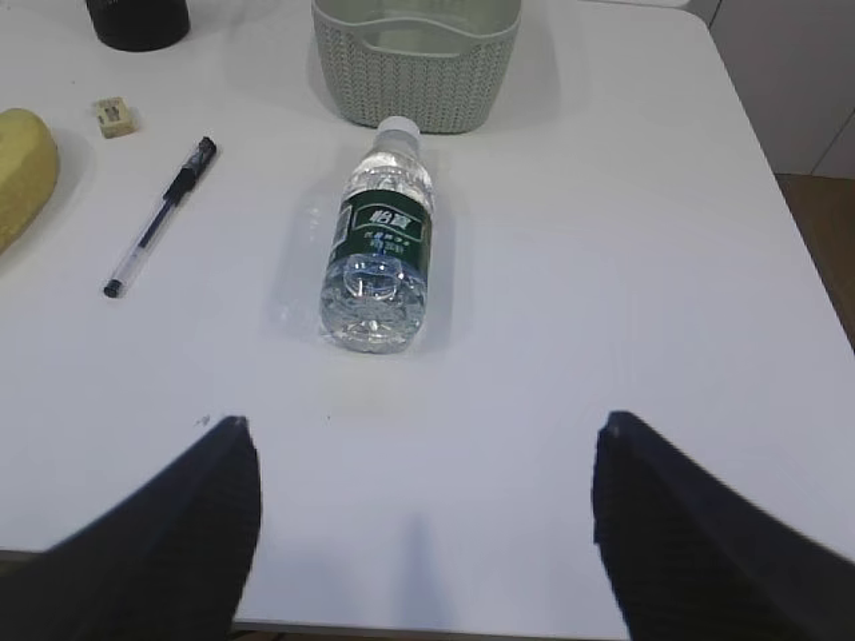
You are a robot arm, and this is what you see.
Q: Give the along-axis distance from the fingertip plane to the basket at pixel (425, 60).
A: 15.1 in
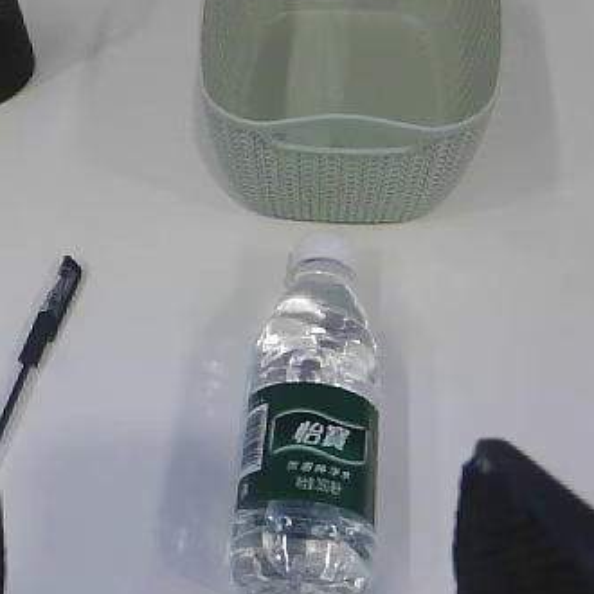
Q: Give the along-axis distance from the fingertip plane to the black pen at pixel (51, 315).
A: 12.7 in
